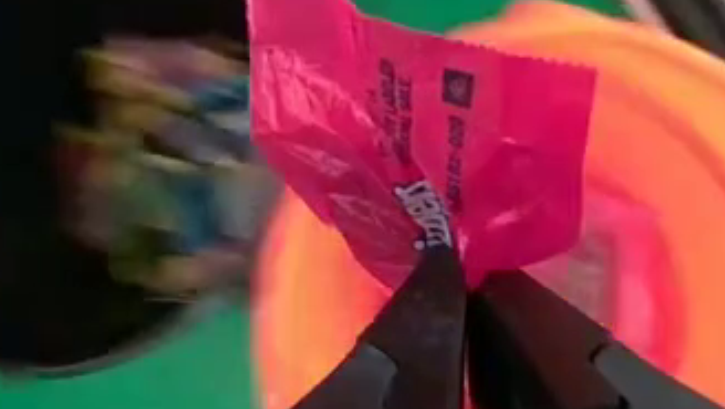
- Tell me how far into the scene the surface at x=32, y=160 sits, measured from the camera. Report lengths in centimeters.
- Close to 28.7 cm.
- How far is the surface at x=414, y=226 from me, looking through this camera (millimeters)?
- Close to 106 mm.
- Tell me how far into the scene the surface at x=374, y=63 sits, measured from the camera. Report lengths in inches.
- It's roughly 4.0 in from the lens.
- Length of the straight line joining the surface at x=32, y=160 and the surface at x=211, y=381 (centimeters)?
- Estimated: 11.4 cm.
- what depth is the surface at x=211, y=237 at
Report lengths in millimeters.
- 300 mm from the camera.
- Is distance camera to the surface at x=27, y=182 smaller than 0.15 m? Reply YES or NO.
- NO
